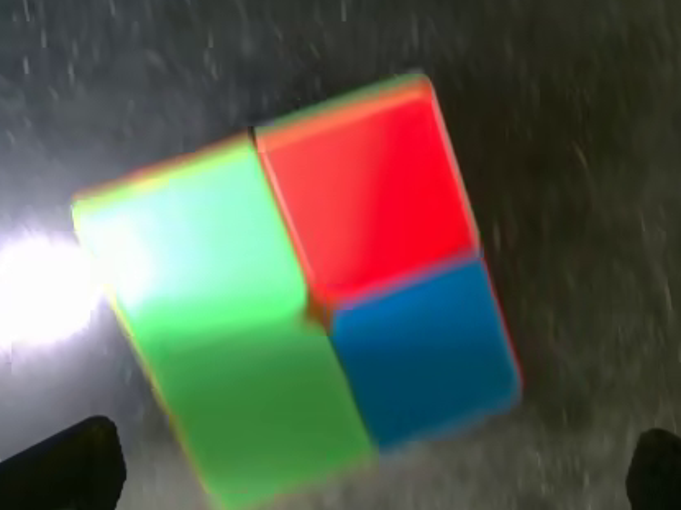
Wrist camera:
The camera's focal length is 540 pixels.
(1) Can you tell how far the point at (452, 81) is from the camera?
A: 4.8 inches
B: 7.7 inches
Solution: A: 4.8 inches
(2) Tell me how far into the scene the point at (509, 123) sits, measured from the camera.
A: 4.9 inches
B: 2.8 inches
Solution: A: 4.9 inches
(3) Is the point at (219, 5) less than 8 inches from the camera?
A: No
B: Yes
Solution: B: Yes
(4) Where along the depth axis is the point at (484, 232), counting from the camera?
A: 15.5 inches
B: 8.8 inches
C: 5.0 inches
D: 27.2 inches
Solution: C: 5.0 inches
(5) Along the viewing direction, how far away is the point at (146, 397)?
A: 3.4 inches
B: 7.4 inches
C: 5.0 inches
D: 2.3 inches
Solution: C: 5.0 inches
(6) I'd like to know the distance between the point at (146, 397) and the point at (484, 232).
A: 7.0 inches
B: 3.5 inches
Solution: B: 3.5 inches
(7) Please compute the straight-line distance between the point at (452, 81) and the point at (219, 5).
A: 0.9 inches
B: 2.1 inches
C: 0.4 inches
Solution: B: 2.1 inches
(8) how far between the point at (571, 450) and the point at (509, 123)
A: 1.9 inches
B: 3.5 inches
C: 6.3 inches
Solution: B: 3.5 inches
